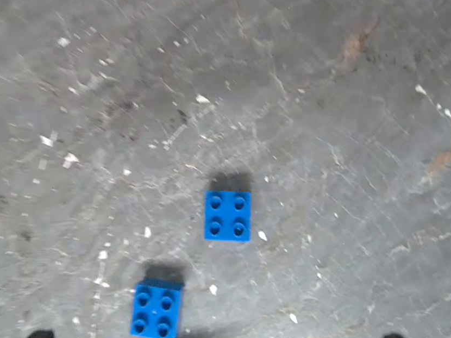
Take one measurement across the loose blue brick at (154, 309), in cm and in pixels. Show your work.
Actual size ≈ 3.2 cm
Endpoints: (133, 306), (180, 313)
Apparent size = √((180 - 133)² + (313 - 306)²) = 48 px
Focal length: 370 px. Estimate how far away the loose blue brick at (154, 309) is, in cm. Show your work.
Depth = focal length · actual size / apparent size = 370 · 3.2 / 48 = 24.7 cm
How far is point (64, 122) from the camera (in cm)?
28.8
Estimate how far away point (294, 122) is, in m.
0.273
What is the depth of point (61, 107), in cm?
28.9
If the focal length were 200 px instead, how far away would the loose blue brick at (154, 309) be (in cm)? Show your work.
Depth = focal length · actual size / apparent size = 200 · 3.2 / 48 = 13.3 cm
